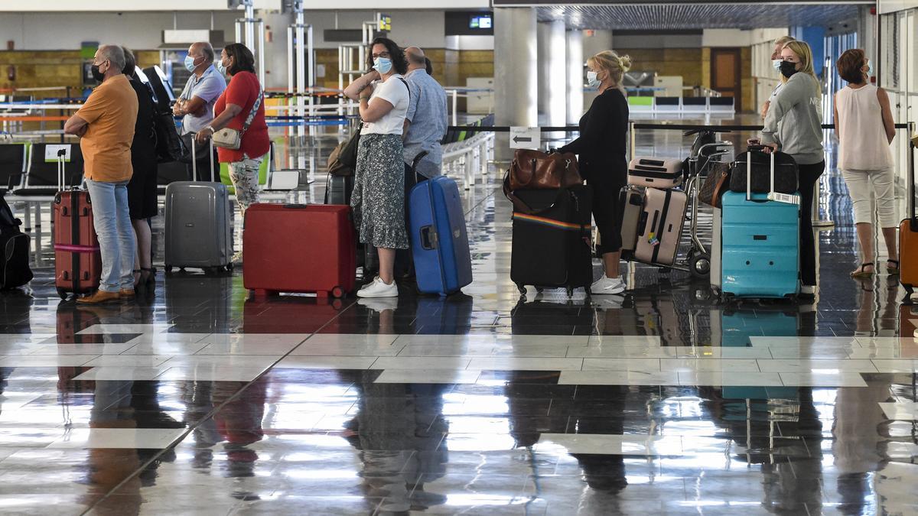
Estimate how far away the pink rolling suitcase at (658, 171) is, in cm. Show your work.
Endpoints: (627, 172), (682, 174)
True size ≈ 35.1 cm
Size in pixels = √((682 - 627)² + (174 - 172)²) = 55 px
Focal length ≈ 2600 px
Distance from the camera = focal length × true size / size in pixels = 2600 × 35.1 / 55 = 1659.3 cm
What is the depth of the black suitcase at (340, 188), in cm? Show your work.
Endpoints: (339, 176), (339, 205)
True size ≈ 18.9 cm
Size in pixels = 205 - 176 = 29 px
Distance from the camera = focal length × true size / size in pixels = 2600 × 18.9 / 29 = 1694.5 cm
